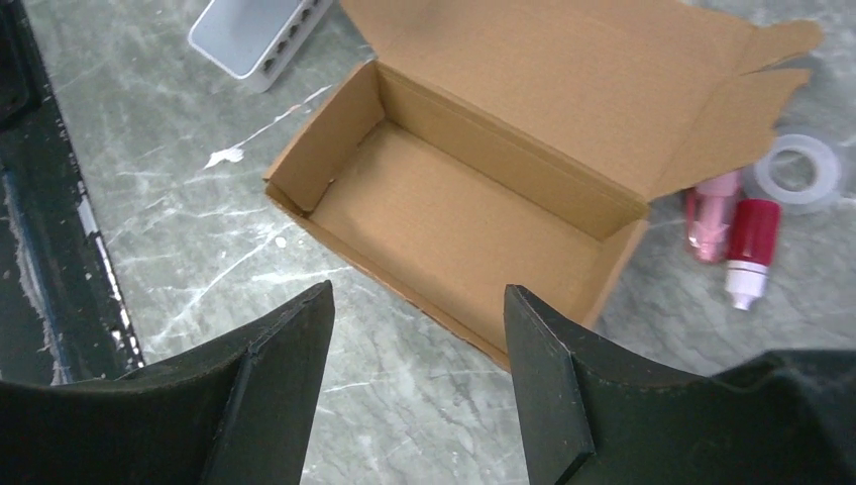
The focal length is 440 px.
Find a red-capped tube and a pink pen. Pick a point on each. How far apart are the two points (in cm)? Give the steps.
Red-capped tube: at (750, 255), depth ≈ 22.9 cm
Pink pen: at (712, 199), depth ≈ 24.2 cm
Difference in the image plane ≈ 3.3 cm
Depth difference = 24.2 - 22.9 = 1.3 cm
Total distance = √(difference in the image plane² + depth difference²) = √(3.3² + 1.3²) = 3.5 cm
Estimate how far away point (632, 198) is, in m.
0.22
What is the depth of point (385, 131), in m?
0.30
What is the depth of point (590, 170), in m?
0.22
